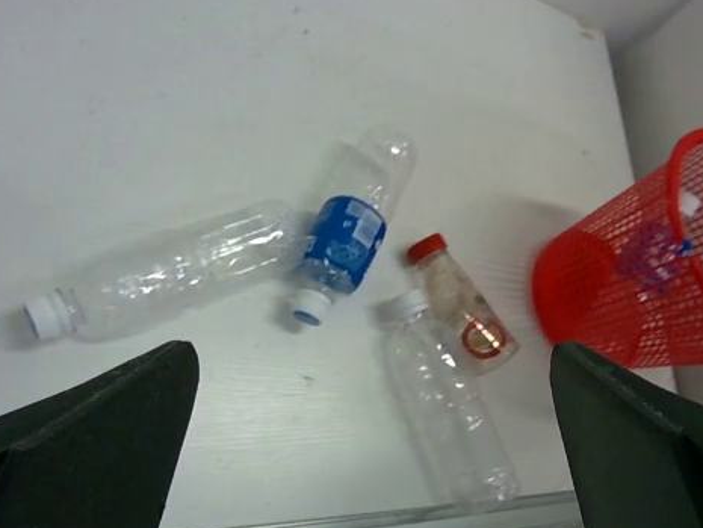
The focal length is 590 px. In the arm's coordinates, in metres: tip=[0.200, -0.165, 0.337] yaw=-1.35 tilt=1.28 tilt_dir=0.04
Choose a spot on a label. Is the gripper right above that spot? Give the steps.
Label: pixel (349, 229)
Going straight down, the gripper lands at: (153, 452)
Gap right in the picture ≈ 0.128 m
Gap up in the picture ≈ 0.187 m
Picture right, in the arm's axes = (cos(yaw), sin(yaw)) = (cos(-1.35), sin(-1.35)) = (0.219, -0.976)
Picture up, in the arm's axes = (-sin(yaw), cos(yaw)) = (0.976, 0.219)
Move = gap right * picture right + gap up * picture up = 0.128 * (0.219, -0.976) + 0.187 * (0.976, 0.219) = (0.211, -0.084) m
Target = tip + move = (0.200, -0.165) + (0.211, -0.084) = (0.411, -0.249) m
Length of the move = sqrt(0.211^2 + (-0.084)^2) = 0.227 m
Lined up (within 0.02 m)? 0.227 >= 0.02, so no
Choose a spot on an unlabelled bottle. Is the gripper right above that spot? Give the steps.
Unlabelled bottle: pixel (449, 418)
Going straight down, the gripper lands at: (153, 452)
Gap right in the picture ≈ 0.270 m
Gap up in the picture ≈ 0.042 m
Picture right, in the arm's axes = (cos(yaw), sin(yaw)) = (cos(-1.35), sin(-1.35)) = (0.219, -0.976)
Picture up, in the arm's axes = (-sin(yaw), cos(yaw)) = (0.976, 0.219)
Move = gap right * picture right + gap up * picture up = 0.270 * (0.219, -0.976) + 0.042 * (0.976, 0.219) = (0.100, -0.254) m
Target = tip + move = (0.200, -0.165) + (0.100, -0.254) = (0.300, -0.419) m
Length of the move = sqrt(0.100^2 + (-0.254)^2) = 0.273 m
Lined up (within 0.02 m)? 0.273 >= 0.02, so no
